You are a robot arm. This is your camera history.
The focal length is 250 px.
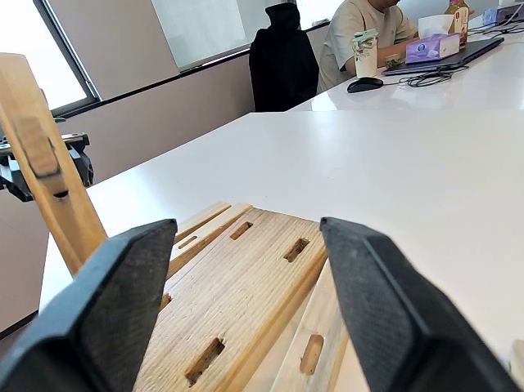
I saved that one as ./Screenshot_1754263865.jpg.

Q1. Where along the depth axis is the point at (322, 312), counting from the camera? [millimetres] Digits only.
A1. 195

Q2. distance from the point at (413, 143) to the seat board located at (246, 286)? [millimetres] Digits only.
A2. 395

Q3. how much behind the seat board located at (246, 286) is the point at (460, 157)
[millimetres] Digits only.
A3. 130

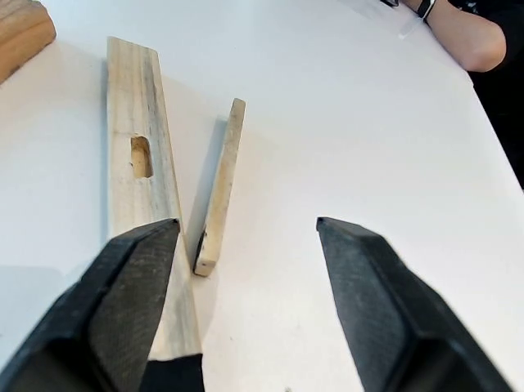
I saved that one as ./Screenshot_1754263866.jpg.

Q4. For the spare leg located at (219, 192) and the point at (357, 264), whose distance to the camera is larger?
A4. spare leg located at (219, 192)

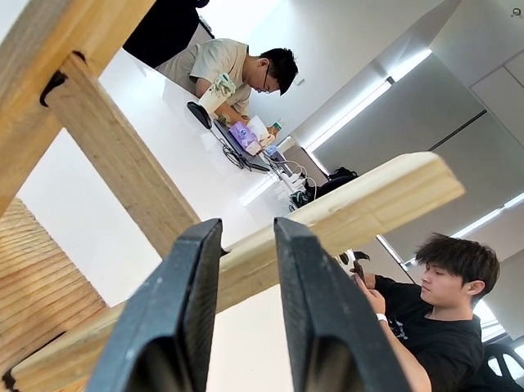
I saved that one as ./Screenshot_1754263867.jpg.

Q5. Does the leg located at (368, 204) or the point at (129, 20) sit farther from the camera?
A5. point at (129, 20)

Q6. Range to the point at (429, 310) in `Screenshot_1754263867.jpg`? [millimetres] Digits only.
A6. 887

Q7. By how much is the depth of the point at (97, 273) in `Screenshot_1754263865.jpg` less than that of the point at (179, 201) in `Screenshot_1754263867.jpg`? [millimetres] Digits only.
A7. 48

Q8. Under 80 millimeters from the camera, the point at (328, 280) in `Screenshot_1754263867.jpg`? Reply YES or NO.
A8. YES.

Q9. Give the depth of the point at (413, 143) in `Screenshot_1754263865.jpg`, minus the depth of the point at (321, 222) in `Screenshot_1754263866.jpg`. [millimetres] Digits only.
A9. 336

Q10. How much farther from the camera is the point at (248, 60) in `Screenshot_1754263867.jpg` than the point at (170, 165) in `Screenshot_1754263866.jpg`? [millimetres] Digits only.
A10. 1043

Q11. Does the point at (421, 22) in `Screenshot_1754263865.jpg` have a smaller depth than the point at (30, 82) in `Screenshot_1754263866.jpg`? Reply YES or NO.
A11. NO.

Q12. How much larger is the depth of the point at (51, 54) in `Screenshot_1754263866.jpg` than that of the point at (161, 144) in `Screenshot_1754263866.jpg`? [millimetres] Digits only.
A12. 26

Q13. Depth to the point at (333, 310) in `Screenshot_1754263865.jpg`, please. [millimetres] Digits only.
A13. 196

